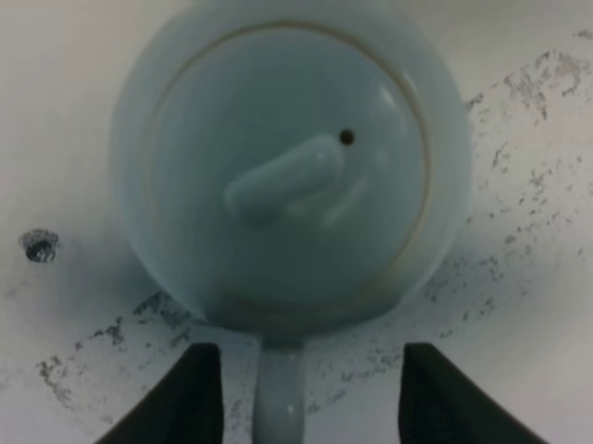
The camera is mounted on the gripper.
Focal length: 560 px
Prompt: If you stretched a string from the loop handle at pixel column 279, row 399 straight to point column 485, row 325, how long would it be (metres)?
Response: about 0.068 metres

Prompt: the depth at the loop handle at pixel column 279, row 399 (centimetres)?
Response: about 17.7 centimetres

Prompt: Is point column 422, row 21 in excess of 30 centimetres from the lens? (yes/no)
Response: no

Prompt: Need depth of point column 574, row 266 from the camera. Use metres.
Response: about 0.170 metres

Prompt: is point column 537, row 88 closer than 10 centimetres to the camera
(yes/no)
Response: no

